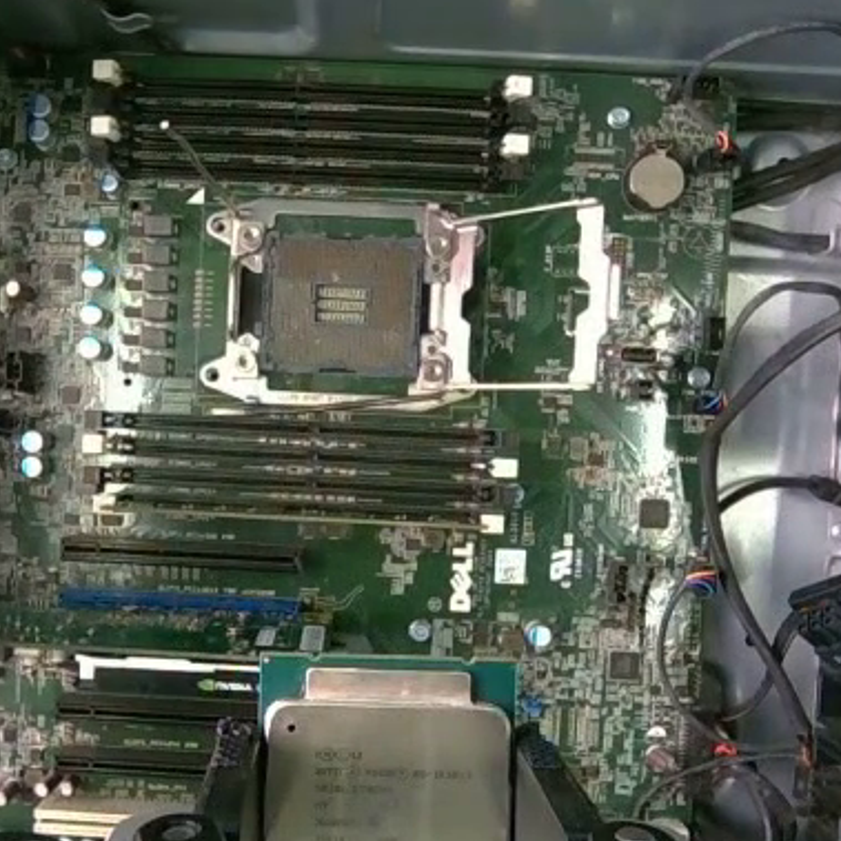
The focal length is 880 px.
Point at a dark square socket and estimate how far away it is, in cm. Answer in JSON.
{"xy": [336, 300], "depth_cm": 32.8}
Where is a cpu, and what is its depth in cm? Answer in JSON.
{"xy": [378, 802], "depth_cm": 15.2}
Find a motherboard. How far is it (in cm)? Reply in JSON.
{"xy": [571, 518], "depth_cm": 33.2}
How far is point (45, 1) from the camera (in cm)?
29.4
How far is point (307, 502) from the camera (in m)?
0.332
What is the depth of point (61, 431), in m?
0.335
